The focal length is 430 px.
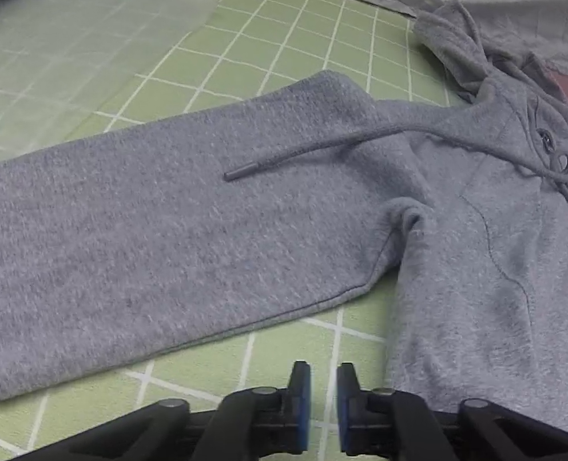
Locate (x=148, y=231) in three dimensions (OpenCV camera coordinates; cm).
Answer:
(-6.5, 0.0, 19.7)

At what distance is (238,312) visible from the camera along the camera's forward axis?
18.3 centimetres

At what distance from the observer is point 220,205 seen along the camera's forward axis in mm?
217

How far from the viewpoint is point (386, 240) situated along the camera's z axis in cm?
22.4

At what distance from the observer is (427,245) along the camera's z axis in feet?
0.69

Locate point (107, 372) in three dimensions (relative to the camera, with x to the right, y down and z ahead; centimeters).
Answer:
(-7.3, 5.6, 15.7)

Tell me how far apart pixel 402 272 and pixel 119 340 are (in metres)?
0.14

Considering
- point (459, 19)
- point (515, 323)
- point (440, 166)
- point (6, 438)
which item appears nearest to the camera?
point (6, 438)

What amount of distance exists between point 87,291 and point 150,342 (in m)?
0.04

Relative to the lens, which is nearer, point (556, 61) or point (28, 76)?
point (28, 76)

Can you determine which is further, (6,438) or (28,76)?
(28,76)

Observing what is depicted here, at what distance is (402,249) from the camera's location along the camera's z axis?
0.717 feet

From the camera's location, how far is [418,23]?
38.7cm

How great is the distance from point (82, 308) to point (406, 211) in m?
0.17

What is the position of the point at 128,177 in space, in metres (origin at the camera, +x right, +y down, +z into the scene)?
(-0.083, -0.029, 0.217)

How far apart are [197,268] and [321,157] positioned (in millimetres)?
106

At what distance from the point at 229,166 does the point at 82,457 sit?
0.19m

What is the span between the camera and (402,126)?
0.27 metres

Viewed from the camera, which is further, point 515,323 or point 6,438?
point 515,323

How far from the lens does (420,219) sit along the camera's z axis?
0.717 feet

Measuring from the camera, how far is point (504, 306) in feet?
0.68

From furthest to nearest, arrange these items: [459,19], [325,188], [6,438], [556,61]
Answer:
[556,61] → [459,19] → [325,188] → [6,438]

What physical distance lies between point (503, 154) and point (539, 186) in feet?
0.12
